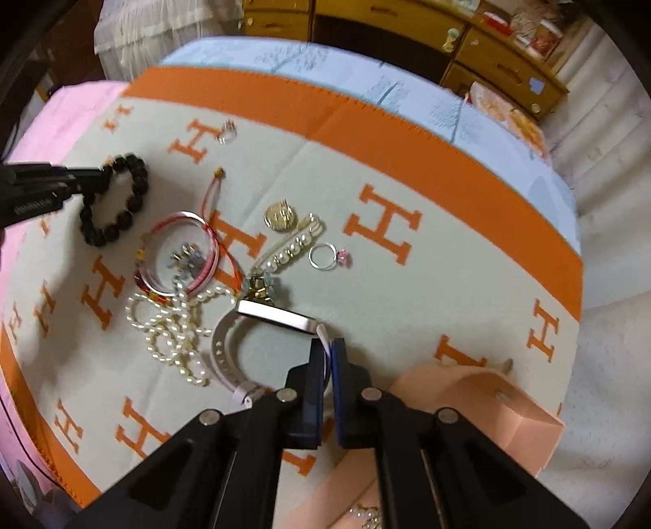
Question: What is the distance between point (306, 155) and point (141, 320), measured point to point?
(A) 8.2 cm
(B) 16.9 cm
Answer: B

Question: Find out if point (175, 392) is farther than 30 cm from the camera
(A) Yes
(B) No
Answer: B

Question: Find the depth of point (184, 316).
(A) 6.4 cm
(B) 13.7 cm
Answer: B

